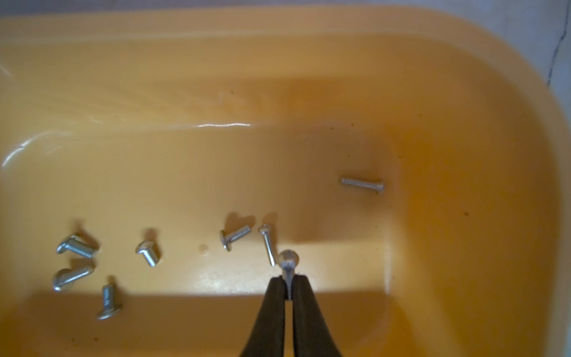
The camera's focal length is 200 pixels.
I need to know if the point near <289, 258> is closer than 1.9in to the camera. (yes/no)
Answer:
no
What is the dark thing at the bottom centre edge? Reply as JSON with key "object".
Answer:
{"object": "gripper"}
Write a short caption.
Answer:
A gripper reaches into an orange-yellow bin with a few loose metal screws scattered on the bottom.
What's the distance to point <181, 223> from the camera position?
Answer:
4.6in
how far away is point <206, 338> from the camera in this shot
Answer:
5.0in
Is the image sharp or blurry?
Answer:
Slightly blurry
